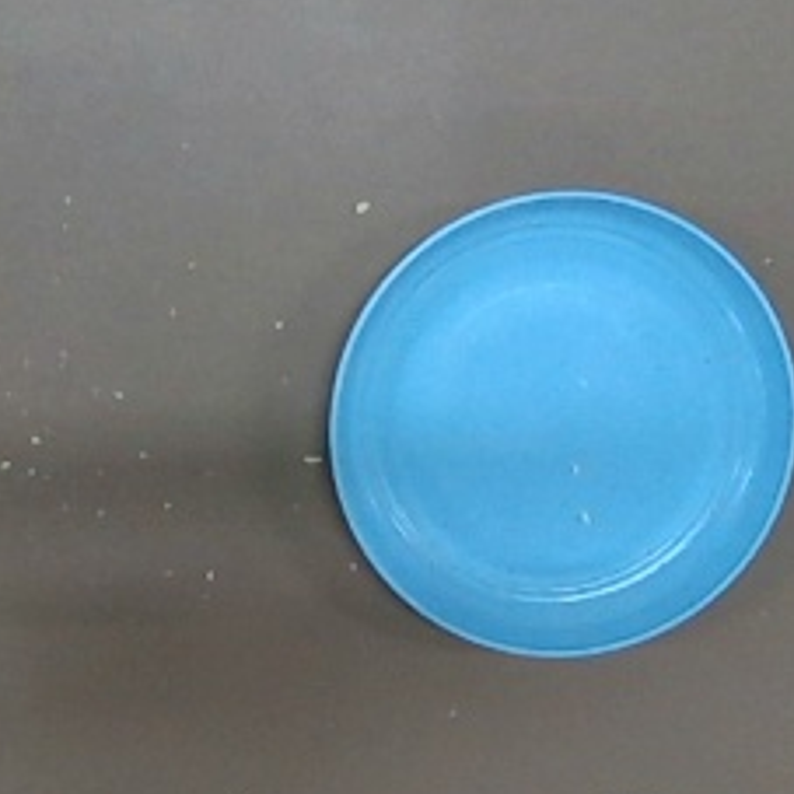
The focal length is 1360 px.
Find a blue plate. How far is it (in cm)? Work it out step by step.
Pixel: (564, 431)
Opposite edges: (563, 194), (563, 655)
Size in the image = 655 − 194 = 461 px
Real size ≈ 19.8 cm
Depth = focal length × real size / size in the image = 1360 × 19.8 / 461 = 58.4 cm
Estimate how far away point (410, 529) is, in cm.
58.3
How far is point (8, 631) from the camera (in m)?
0.59
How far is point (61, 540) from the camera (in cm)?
59.0
